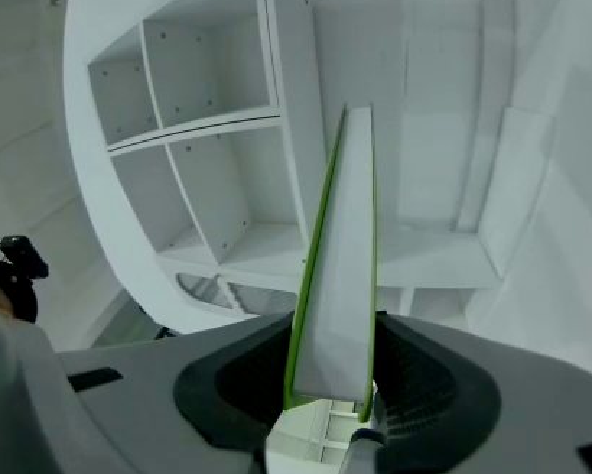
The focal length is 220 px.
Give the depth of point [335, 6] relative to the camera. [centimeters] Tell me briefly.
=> Looks like 34.5 centimetres.
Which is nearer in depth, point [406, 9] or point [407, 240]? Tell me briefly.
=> I'd say point [406, 9].
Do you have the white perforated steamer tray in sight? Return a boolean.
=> False
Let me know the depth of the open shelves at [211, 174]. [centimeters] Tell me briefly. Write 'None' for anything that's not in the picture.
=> I'd say 62.2 centimetres.
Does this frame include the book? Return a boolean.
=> True
